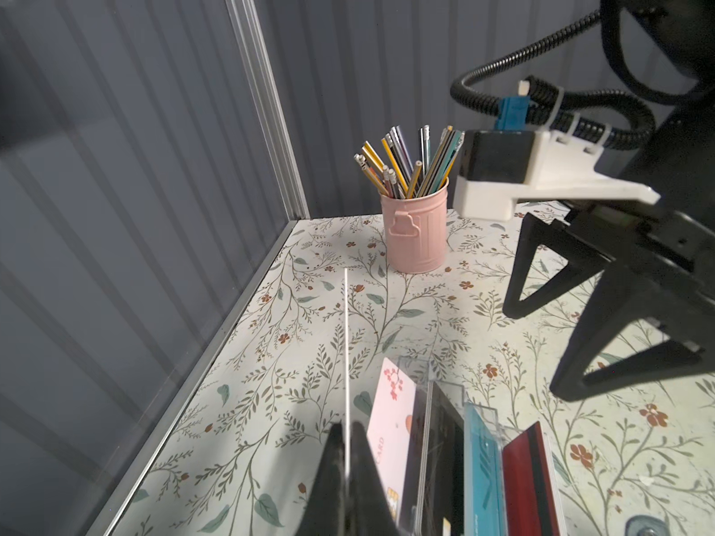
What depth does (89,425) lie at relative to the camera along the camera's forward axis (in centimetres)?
27.9

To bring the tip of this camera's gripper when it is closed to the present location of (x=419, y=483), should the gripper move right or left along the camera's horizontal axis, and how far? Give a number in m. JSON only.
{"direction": "right", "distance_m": 0.041}

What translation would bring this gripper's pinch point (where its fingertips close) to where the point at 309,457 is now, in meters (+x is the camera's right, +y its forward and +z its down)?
(-0.040, 0.185, 0.114)

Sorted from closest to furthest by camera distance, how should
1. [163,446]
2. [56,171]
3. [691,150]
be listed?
[691,150], [56,171], [163,446]

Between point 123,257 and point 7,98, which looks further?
point 123,257

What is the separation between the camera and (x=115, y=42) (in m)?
0.31

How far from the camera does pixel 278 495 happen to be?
0.847 ft

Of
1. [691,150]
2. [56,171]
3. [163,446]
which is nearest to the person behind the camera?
[691,150]

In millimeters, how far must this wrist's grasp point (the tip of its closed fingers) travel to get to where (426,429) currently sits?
130

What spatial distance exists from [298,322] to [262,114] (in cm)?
40.0

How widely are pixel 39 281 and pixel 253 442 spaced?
0.23m

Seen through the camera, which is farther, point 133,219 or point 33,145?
point 133,219

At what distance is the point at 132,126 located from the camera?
32.6 centimetres

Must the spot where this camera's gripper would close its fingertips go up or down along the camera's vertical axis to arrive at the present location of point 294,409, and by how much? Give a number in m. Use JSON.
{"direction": "down", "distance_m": 0.090}

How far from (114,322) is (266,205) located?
0.35 meters

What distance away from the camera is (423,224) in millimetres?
405

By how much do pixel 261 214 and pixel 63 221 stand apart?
337 millimetres

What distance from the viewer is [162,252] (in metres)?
0.36

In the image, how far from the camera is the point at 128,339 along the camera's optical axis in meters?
0.32

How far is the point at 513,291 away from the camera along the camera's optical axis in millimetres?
254

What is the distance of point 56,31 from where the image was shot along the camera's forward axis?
25.7 centimetres

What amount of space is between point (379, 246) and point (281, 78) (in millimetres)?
351

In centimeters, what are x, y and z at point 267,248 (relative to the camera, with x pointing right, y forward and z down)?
(-18.3, 60.6, -3.8)

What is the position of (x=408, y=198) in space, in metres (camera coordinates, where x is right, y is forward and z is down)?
(0.064, 0.385, -0.082)

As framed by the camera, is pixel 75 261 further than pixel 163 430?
No

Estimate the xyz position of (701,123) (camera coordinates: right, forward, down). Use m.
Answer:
(0.171, 0.157, -0.067)

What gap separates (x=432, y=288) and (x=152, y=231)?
0.36 meters
